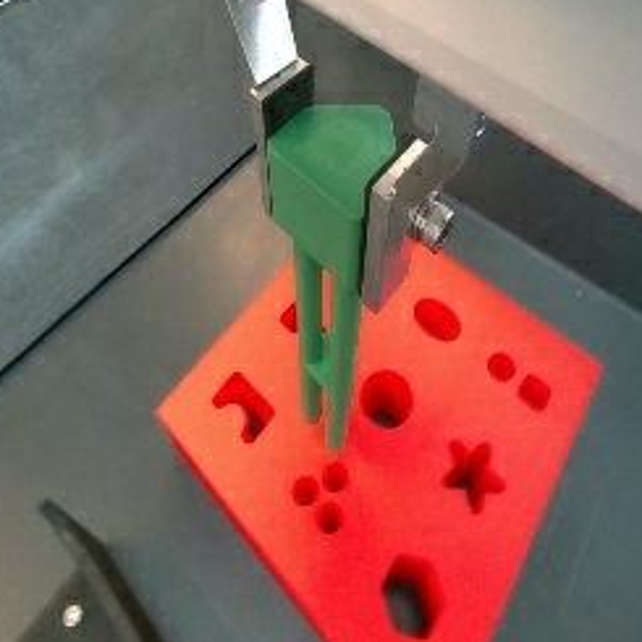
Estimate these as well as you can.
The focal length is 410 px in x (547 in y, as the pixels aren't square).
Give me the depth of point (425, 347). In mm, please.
307
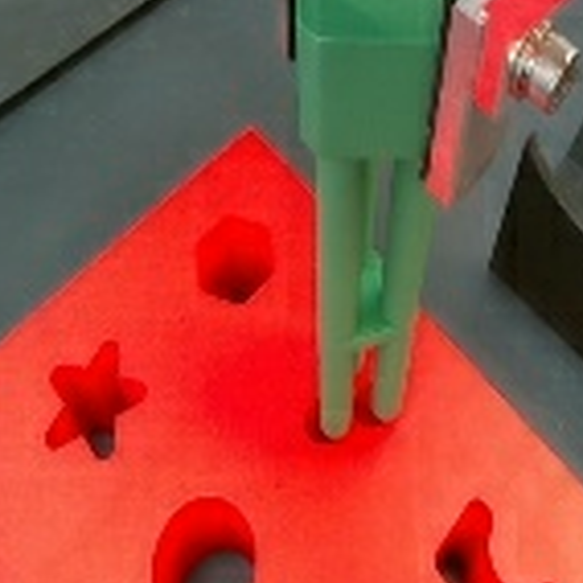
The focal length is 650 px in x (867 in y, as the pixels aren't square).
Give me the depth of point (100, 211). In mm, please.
351
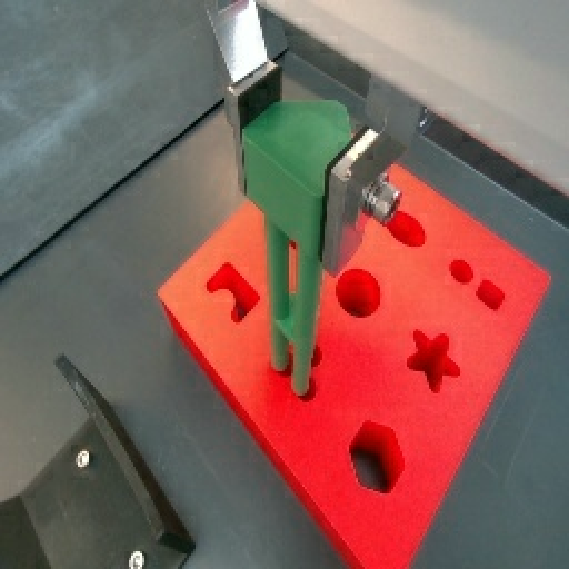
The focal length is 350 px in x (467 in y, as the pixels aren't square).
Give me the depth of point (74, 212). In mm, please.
388
